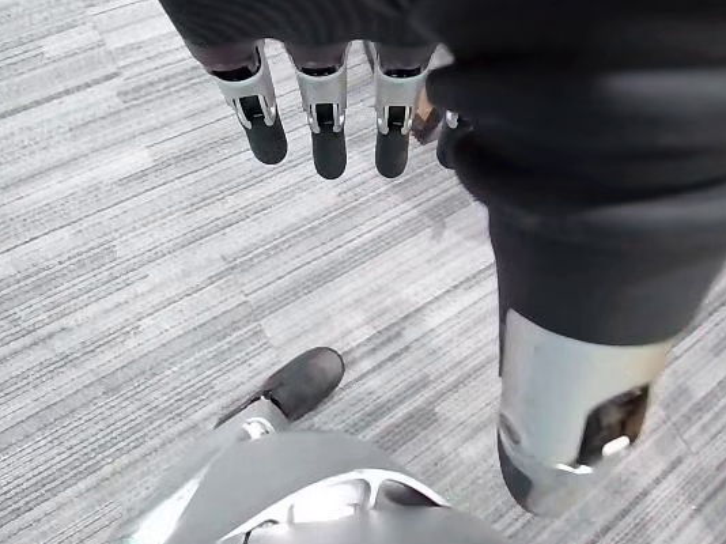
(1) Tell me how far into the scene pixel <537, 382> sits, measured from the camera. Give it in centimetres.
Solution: 8.8 centimetres
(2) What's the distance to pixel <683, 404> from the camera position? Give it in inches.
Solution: 25.7 inches
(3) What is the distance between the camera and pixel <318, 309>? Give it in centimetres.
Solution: 59.6 centimetres
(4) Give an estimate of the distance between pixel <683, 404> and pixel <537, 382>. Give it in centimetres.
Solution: 76.2 centimetres
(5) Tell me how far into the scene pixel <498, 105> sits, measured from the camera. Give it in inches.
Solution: 2.4 inches
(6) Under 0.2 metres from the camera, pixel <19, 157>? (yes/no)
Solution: No
